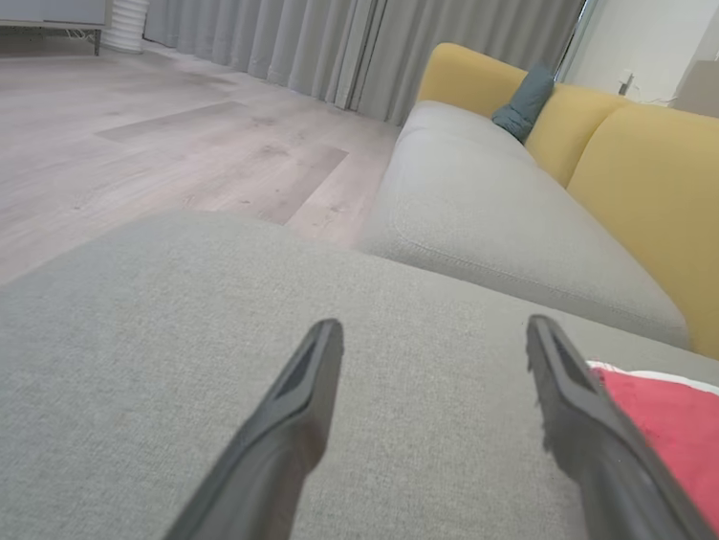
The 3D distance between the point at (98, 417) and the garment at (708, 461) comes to 318mm.
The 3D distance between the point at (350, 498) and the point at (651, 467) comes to 201mm.
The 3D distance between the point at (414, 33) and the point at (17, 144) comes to 2887mm.
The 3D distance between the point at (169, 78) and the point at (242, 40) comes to 1106mm.
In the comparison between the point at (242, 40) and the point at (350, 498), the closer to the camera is the point at (350, 498).
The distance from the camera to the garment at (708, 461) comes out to 215mm.
